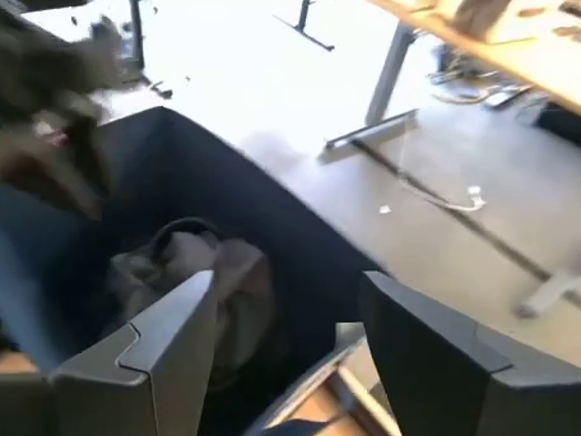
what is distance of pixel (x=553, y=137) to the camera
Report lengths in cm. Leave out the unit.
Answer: 275.4
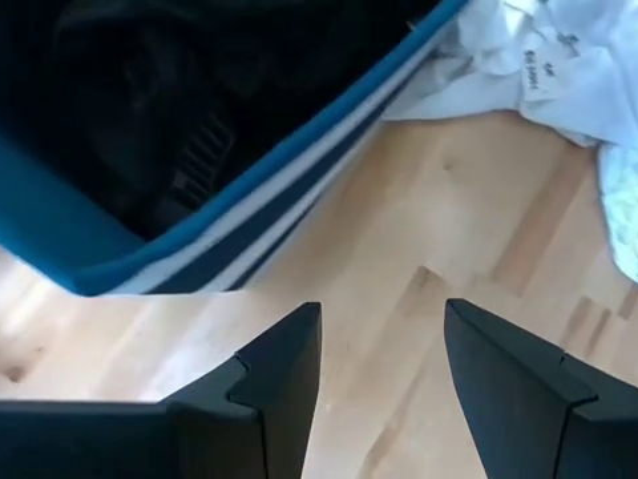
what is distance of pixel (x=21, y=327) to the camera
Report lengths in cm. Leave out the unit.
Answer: 36.4
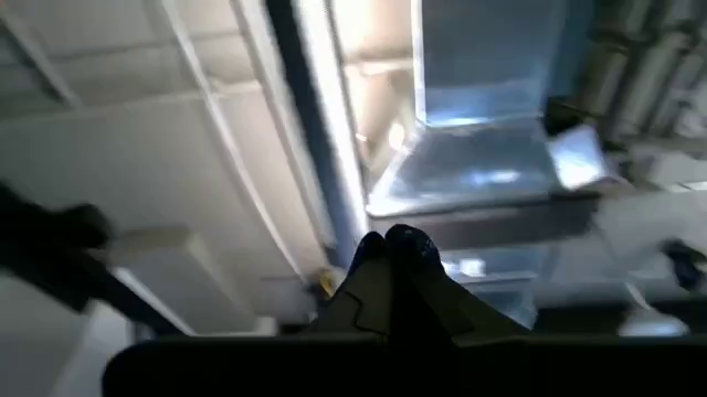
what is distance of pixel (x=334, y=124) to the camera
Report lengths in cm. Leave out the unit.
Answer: 94.3
